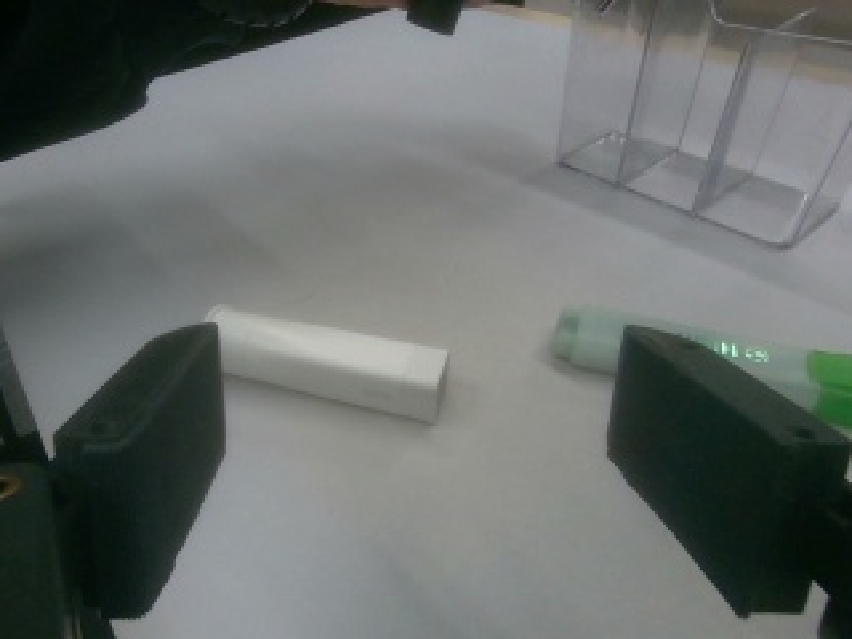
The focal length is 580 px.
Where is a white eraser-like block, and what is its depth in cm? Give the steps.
Location: (326, 363)
Endpoints: (317, 395), (330, 327)
Apparent size = sqrt((330 - 317)^2 + (395 - 327)^2) = 69 px
Actual size ≈ 2.5 cm
Distance from the camera = focal length * actual size / apparent size = 580 * 2.5 / 69 = 21.0 cm
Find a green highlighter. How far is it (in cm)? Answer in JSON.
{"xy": [786, 374], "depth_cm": 18.7}
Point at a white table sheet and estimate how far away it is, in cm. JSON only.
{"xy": [374, 201], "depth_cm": 31.9}
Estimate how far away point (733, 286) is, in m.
0.242
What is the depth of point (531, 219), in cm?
29.3
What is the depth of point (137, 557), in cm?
6.7
